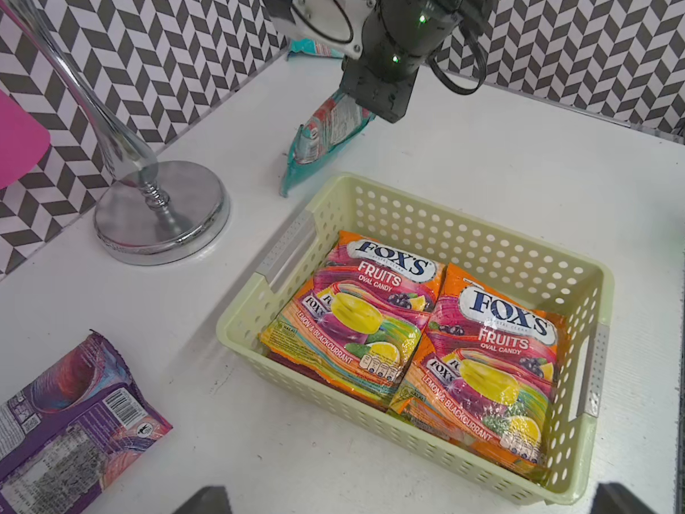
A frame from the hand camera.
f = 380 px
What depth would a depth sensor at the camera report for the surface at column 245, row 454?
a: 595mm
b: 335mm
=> b
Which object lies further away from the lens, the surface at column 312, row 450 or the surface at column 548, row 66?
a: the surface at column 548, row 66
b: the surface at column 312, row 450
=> a
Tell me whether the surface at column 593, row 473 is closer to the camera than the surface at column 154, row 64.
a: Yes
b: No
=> a
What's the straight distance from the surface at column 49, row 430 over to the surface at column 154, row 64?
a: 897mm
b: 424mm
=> b
